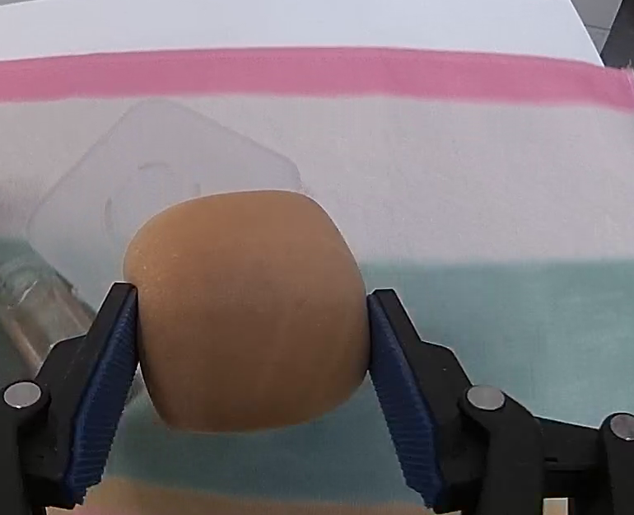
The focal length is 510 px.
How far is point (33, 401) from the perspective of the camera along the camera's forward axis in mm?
72

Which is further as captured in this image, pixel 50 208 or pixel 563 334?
pixel 50 208

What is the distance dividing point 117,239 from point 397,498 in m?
0.140

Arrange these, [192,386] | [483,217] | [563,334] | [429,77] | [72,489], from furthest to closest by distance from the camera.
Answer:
1. [429,77]
2. [483,217]
3. [563,334]
4. [192,386]
5. [72,489]

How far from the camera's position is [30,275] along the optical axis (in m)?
0.159

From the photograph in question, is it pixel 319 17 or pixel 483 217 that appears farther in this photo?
pixel 319 17

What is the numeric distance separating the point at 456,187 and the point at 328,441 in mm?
110

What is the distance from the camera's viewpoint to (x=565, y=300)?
0.589ft

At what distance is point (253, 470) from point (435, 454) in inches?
3.80

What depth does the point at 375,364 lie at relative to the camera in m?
0.114

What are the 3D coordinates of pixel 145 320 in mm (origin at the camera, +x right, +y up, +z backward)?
(-38, -15, -111)

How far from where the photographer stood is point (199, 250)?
116mm

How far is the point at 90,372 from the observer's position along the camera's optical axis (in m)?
0.082

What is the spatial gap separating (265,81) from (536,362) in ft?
0.555

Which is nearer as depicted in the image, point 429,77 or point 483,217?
point 483,217

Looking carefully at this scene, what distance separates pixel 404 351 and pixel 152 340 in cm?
5.5

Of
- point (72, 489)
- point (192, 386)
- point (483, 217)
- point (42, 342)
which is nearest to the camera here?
point (72, 489)

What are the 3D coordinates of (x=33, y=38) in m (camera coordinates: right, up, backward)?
(-0.166, 0.126, -0.245)

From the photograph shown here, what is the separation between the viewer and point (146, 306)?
0.112 m

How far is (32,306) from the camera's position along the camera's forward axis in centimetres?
15.4

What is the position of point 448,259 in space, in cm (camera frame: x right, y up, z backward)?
(4.9, -0.2, -18.7)

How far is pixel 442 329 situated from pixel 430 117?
0.096 metres

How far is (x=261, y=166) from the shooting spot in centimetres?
20.5
